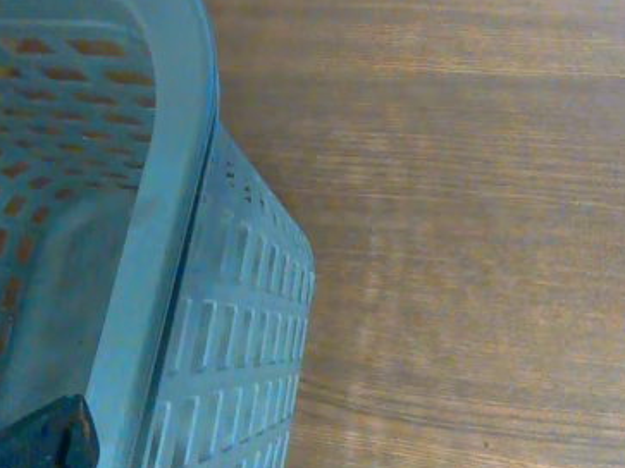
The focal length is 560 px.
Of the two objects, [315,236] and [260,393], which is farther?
[315,236]

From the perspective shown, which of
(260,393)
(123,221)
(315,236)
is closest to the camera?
(260,393)

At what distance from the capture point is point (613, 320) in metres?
0.36

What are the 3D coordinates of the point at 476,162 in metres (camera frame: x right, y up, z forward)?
(0.125, 0.055, 0.416)

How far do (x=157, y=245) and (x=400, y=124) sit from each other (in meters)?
0.32

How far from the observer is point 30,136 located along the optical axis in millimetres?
368

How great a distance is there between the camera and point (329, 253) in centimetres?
43.6

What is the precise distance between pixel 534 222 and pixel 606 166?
0.07m

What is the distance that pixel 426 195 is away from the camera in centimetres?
42.2

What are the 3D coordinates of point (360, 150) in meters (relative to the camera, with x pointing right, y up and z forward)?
(0.039, 0.067, 0.447)

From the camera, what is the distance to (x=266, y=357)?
312 mm

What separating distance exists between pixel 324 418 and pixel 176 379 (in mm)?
237

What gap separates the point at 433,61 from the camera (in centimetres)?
44.5

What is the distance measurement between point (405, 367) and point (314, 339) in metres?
0.07

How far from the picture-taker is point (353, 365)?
412 millimetres

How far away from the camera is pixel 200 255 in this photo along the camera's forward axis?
20.4 centimetres

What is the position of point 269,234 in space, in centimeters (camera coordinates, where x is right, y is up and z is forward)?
(-2.1, 0.0, 28.7)

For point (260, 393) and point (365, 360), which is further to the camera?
point (365, 360)

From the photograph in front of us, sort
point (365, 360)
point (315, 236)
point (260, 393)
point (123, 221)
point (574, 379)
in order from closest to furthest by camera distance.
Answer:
point (260, 393) < point (574, 379) < point (365, 360) < point (315, 236) < point (123, 221)

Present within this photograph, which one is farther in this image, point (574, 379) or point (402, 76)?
point (402, 76)

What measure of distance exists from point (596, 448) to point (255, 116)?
362mm

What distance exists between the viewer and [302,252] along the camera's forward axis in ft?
1.21

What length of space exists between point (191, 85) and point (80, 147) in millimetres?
250
